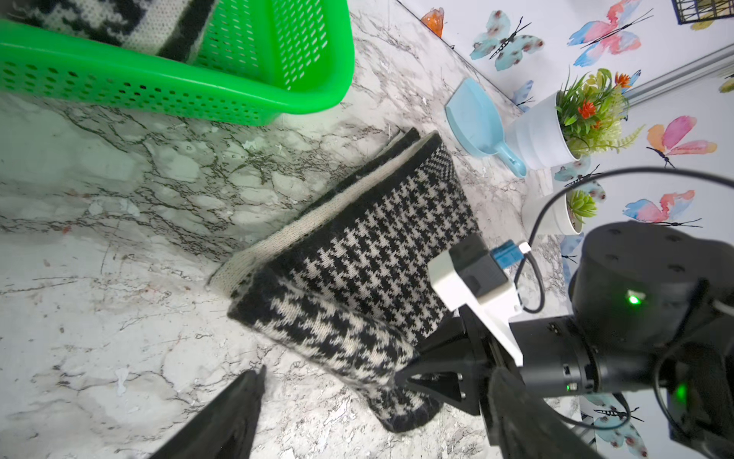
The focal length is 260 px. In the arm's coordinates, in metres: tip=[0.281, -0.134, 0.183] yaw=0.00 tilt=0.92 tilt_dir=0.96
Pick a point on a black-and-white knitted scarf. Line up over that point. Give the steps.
Black-and-white knitted scarf: at (330, 287)
Going straight down, the gripper lands at: (274, 342)
Gap right in the image: about 0.063 m
Gap up in the image: about 0.039 m
Image right, in the arm's axes = (cos(yaw), sin(yaw)) = (cos(0.00), sin(0.00)) = (1.000, 0.000)
Image up, in the arm's axes = (-sin(yaw), cos(yaw)) = (0.000, 1.000)
Move = gap right * image right + gap up * image up = 0.063 * (1.000, 0.000) + 0.039 * (0.000, 1.000) = (0.063, 0.039) m
Target = tip + move = (0.281, -0.134) + (0.063, 0.039) = (0.344, -0.095) m
Distance to move = sqrt(0.063^2 + 0.039^2) = 0.074 m
Lined up before moving (within 0.02 m)? 0.074 >= 0.02, so no
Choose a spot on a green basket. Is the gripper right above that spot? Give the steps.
Green basket: at (273, 62)
Going straight down, the gripper lands at: (274, 342)
Gap right in the image: about -0.011 m
Gap up in the image: about 0.250 m
Image right, in the arm's axes = (cos(yaw), sin(yaw)) = (cos(0.00), sin(0.00)) = (1.000, 0.000)
Image up, in the arm's axes = (-sin(yaw), cos(yaw)) = (0.000, 1.000)
Move = gap right * image right + gap up * image up = -0.011 * (1.000, 0.000) + 0.250 * (0.000, 1.000) = (-0.011, 0.250) m
Target = tip + move = (0.281, -0.134) + (-0.011, 0.250) = (0.270, 0.116) m
Distance to move = sqrt((-0.011)^2 + 0.250^2) = 0.250 m
Lined up (within 0.02 m)? 0.250 >= 0.02, so no
